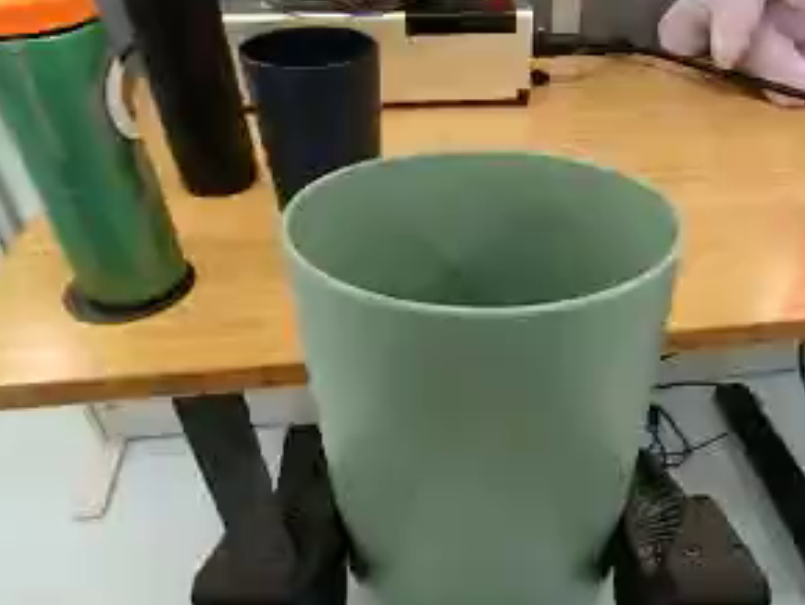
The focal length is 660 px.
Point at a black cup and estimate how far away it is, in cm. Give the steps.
Position in the image: (309, 73)
Edges: (260, 122), (378, 91)
Span in pixels = √((378 - 260)² + (122 - 91)²) = 122 px
Actual span ≈ 7.6 cm
Distance = focal length · actual span / span in pixels = 660 · 7.6 / 122 = 41.1 cm
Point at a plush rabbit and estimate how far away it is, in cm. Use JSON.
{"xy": [784, 9], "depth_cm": 75.5}
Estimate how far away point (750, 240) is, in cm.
56.5
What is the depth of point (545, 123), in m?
0.746
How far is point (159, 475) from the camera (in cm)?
119.5
